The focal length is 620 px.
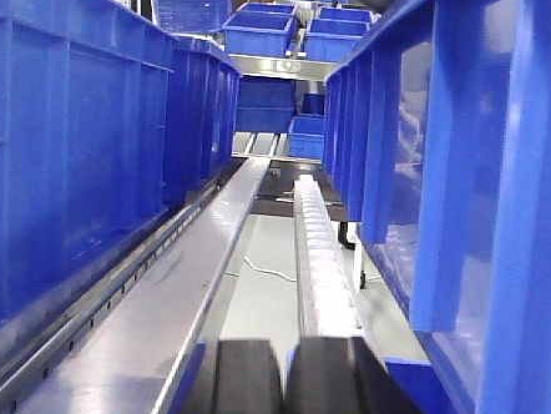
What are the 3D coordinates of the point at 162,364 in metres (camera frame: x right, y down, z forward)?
(-0.047, 0.066, 0.257)

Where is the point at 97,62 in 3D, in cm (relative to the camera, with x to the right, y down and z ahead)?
(-10.4, -8.5, 36.6)

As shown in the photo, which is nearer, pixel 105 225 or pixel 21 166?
pixel 21 166

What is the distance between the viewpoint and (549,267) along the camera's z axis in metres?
0.174

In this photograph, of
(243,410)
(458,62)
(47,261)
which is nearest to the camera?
(243,410)

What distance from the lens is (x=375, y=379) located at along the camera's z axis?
9.3cm

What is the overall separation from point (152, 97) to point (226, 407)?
0.449 m

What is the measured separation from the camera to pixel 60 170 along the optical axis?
1.040 ft

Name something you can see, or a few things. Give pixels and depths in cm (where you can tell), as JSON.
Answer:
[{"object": "roller strip", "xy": [321, 256]}, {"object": "steel channel", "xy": [131, 318], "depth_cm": 32.3}]

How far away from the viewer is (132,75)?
0.446 metres

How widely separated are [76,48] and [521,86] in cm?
24.3

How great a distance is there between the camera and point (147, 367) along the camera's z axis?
10.02 inches

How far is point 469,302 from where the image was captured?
24.1 cm

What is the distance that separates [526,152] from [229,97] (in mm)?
798

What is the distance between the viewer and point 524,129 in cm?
17.1

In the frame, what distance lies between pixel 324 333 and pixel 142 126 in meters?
0.253

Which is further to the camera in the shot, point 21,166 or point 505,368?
point 21,166

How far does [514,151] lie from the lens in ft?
0.567
